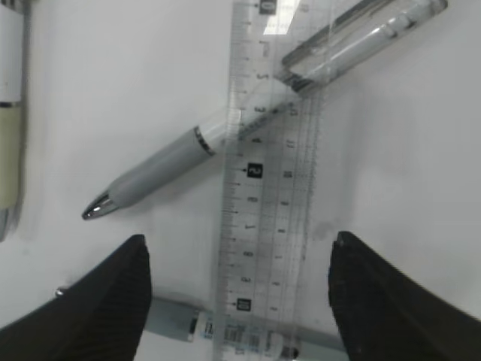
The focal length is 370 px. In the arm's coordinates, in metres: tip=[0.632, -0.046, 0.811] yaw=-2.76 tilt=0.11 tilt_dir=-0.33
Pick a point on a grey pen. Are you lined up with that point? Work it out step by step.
Grey pen: at (166, 169)
Spot straight below the gripper: (239, 232)
Gap right in the image ≈ -0.025 m
Gap up in the image ≈ 0.021 m
Image right, in the arm's axes = (cos(yaw), sin(yaw)) = (cos(-2.76), sin(-2.76)) = (-0.928, -0.372)
Image up, in the arm's axes = (-sin(yaw), cos(yaw)) = (0.372, -0.928)
Move = gap right × image right + gap up × image up = -0.025 × (-0.928, -0.372) + 0.021 × (0.372, -0.928) = (0.031, -0.010) m
Target = tip + move = (0.632, -0.046) + (0.031, -0.010) = (0.663, -0.056) m
Length of the move = √(0.031² + (-0.010)²) = 0.033 m
Lined up (within 0.02 m)? 0.033 ≥ 0.02, so no
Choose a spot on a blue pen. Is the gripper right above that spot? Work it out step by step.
Blue pen: at (176, 320)
Spot straight below the gripper: (239, 232)
Gap right in the image ≈ -0.024 m
Gap up in the image ≈ -0.038 m
Image right, in the arm's axes = (cos(yaw), sin(yaw)) = (cos(-2.76), sin(-2.76)) = (-0.928, -0.372)
Image up, in the arm's axes = (-sin(yaw), cos(yaw)) = (0.372, -0.928)
Move = gap right × image right + gap up × image up = -0.024 × (-0.928, -0.372) + (-0.038) × (0.372, -0.928) = (0.008, 0.044) m
Target = tip + move = (0.632, -0.046) + (0.008, 0.044) = (0.640, -0.002) m
Length of the move = √(0.008² + 0.044²) = 0.045 m
Lined up (within 0.02 m)? 0.045 ≥ 0.02, so no
